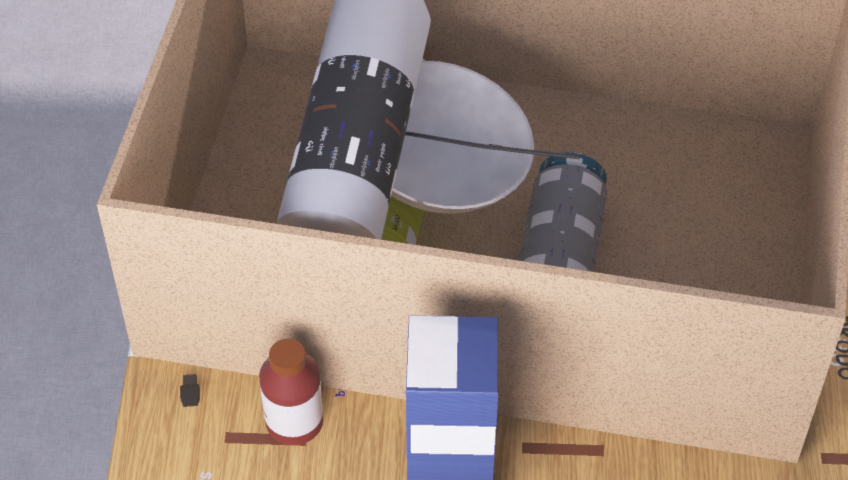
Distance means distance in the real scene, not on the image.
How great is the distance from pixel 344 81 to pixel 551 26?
1.030 feet

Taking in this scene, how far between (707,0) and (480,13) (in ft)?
0.732

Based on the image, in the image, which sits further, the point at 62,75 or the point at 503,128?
the point at 62,75

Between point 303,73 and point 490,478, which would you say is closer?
point 490,478

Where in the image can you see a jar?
(566, 213)

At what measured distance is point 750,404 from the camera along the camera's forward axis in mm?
1467

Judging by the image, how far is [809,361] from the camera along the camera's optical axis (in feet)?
4.602

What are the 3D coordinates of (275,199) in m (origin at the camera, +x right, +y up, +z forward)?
(-0.144, 0.039, 1.699)

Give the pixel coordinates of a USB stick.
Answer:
(190, 391)

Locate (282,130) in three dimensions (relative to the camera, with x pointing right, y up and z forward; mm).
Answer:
(-142, 110, 1753)

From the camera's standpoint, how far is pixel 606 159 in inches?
68.09

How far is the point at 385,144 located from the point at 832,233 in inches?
14.88

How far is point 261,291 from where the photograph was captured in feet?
4.829

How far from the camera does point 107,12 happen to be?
307.7 centimetres

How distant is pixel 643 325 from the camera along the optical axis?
1.407 meters

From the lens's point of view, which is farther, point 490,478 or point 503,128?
point 503,128

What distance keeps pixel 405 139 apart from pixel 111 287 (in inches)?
47.09

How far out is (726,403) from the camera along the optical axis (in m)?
1.472

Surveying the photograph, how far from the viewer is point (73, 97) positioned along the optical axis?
9.698ft
